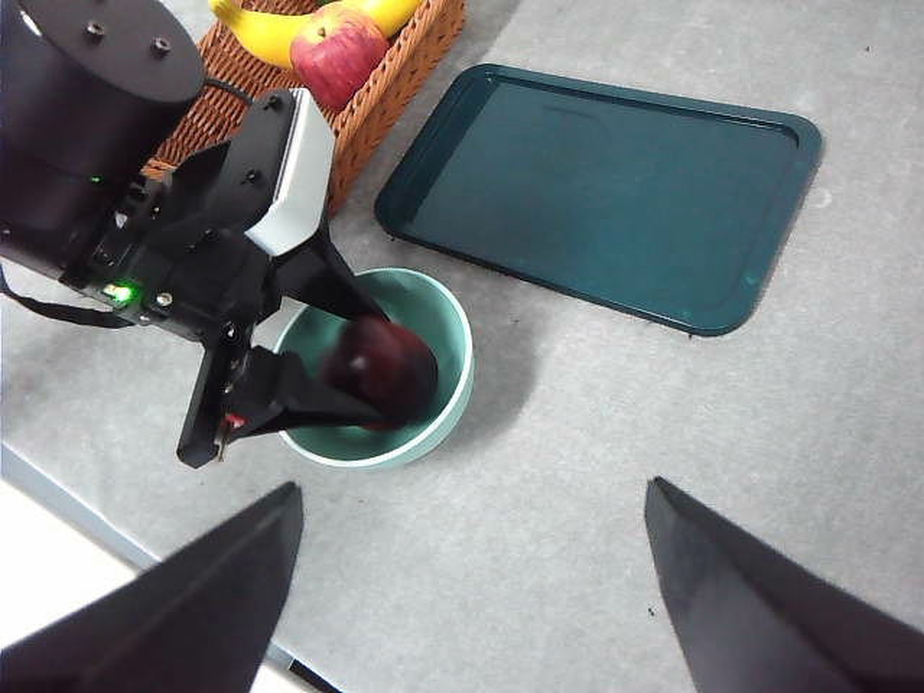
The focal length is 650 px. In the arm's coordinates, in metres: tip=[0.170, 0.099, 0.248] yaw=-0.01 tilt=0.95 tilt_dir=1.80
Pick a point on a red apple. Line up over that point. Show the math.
Red apple: at (338, 46)
Where the gripper would land: (619, 645)
Offset right in the picture ≈ -0.147 m
Offset up in the picture ≈ 0.381 m
Picture right, in the arm's axes = (cos(yaw), sin(yaw)) = (cos(-0.01), sin(-0.01)) = (1.000, -0.010)
Picture up, in the arm's axes = (-sin(yaw), cos(yaw)) = (0.010, 1.000)
Move = offset right × picture right + offset up × picture up = -0.147 × (1.000, -0.010) + 0.381 × (0.010, 1.000) = (-0.143, 0.382) m
Goal = tip + move = (0.170, 0.099) + (-0.143, 0.382) = (0.027, 0.481) m
Distance to move = √((-0.143)² + 0.382²) = 0.408 m
Lined up before moving (within 0.02 m)? 0.408 ≥ 0.02, so no
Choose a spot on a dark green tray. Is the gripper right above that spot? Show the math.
Dark green tray: at (640, 202)
Where the gripper would land: (619, 645)
Offset right in the picture ≈ 0.041 m
Offset up in the picture ≈ 0.257 m
Picture right, in the arm's axes = (cos(yaw), sin(yaw)) = (cos(-0.01), sin(-0.01)) = (1.000, -0.010)
Picture up, in the arm's axes = (-sin(yaw), cos(yaw)) = (0.010, 1.000)
Move = offset right × picture right + offset up × picture up = 0.041 × (1.000, -0.010) + 0.257 × (0.010, 1.000) = (0.044, 0.257) m
Goal = tip + move = (0.170, 0.099) + (0.044, 0.257) = (0.214, 0.356) m
Distance to move = √(0.044² + 0.257²) = 0.261 m
Lined up (within 0.02 m)? 0.261 ≥ 0.02, so no
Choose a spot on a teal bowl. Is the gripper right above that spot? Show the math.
Teal bowl: at (415, 299)
Where the gripper would land: (619, 645)
Offset right in the picture ≈ -0.088 m
Offset up in the picture ≈ 0.172 m
Picture right, in the arm's axes = (cos(yaw), sin(yaw)) = (cos(-0.01), sin(-0.01)) = (1.000, -0.010)
Picture up, in the arm's axes = (-sin(yaw), cos(yaw)) = (0.010, 1.000)
Move = offset right × picture right + offset up × picture up = -0.088 × (1.000, -0.010) + 0.172 × (0.010, 1.000) = (-0.086, 0.173) m
Goal = tip + move = (0.170, 0.099) + (-0.086, 0.173) = (0.084, 0.272) m
Distance to move = √((-0.086)² + 0.173²) = 0.193 m
Lined up (within 0.02 m)? 0.193 ≥ 0.02, so no
